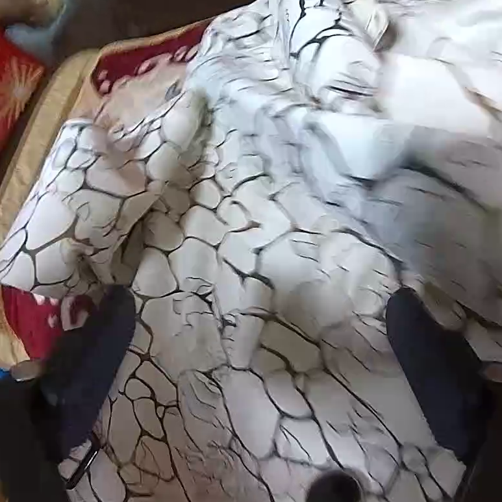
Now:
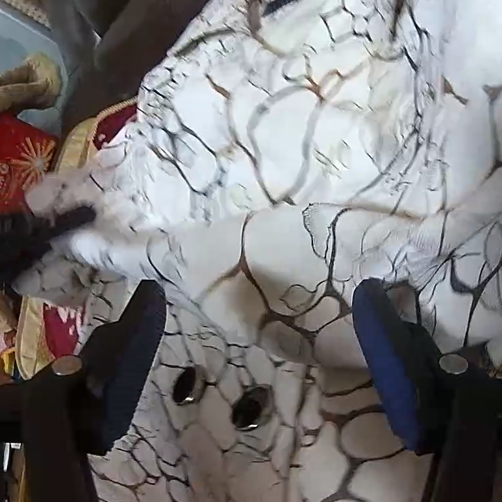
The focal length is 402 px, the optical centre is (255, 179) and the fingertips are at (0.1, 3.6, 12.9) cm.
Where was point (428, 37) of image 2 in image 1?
out of view
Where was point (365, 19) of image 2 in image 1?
out of view
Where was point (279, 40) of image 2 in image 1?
[451, 32]
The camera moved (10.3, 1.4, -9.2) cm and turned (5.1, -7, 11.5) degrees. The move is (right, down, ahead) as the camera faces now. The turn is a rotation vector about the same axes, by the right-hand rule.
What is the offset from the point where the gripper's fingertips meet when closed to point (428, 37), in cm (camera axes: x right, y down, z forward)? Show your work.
In image 1: out of view, so can't triangulate
Depth ~ 13.8 cm
Right of the camera ~ 6.7 cm
Down from the camera ~ -5.5 cm
Offset = (right, down, depth) - fingertips = (6.7, -5.5, 13.8) - (0.1, 3.6, 12.9) = (6.6, -9.1, 0.9) cm
Between the fingers? no
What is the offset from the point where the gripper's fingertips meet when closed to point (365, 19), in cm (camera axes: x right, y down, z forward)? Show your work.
In image 1: out of view, so can't triangulate
Depth ~ 22.7 cm
Right of the camera ~ 6.8 cm
Down from the camera ~ -9.9 cm
Offset = (right, down, depth) - fingertips = (6.8, -9.9, 22.7) - (0.1, 3.6, 12.9) = (6.7, -13.5, 9.8) cm
Between the fingers? no
